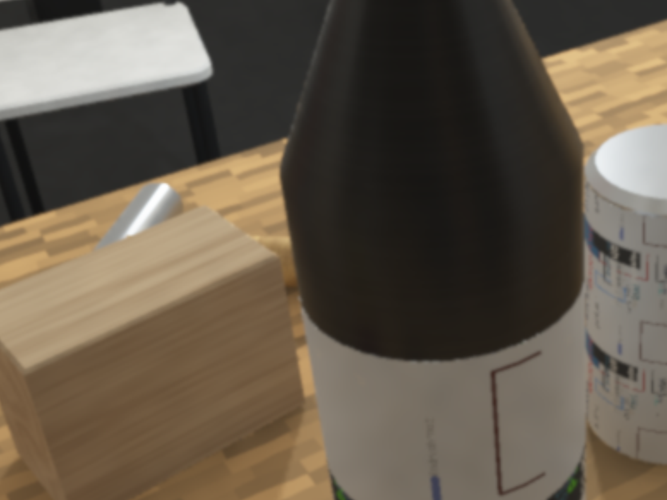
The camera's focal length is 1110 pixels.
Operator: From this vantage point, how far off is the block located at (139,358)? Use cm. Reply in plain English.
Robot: Depth: 43.1 cm.
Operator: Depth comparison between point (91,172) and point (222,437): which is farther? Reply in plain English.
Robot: Point (91,172) is more distant.
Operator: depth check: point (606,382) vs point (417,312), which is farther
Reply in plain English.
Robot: Looks like point (606,382).
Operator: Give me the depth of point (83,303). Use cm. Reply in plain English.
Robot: About 43.7 cm from the camera.
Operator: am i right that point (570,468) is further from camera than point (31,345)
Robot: no
